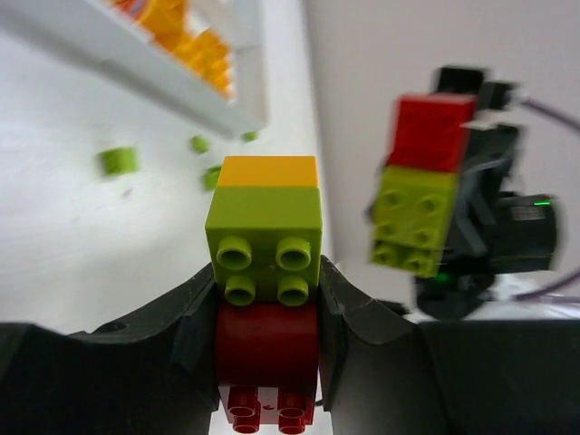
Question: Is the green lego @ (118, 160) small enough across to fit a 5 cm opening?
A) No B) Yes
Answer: B

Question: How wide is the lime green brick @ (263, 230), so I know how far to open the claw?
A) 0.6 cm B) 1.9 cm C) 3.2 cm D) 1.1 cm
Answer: C

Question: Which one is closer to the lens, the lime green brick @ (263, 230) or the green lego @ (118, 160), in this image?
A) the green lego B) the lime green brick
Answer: B

